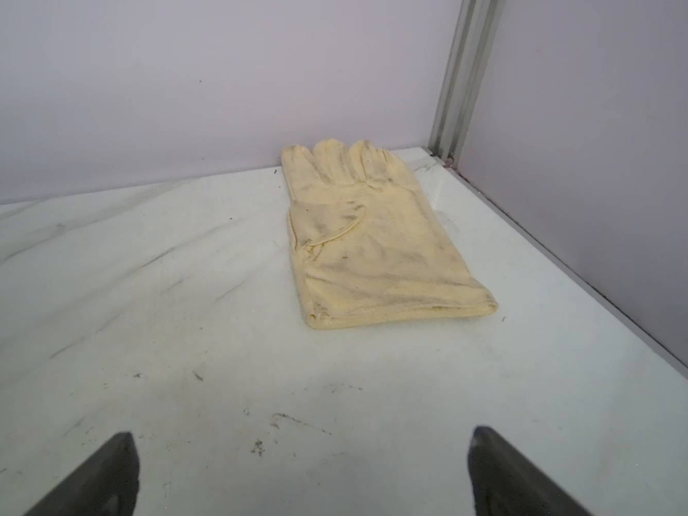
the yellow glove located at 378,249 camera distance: 28.8 centimeters
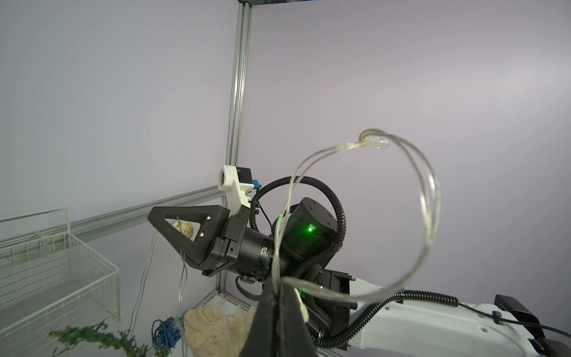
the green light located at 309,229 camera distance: 23.9 centimeters
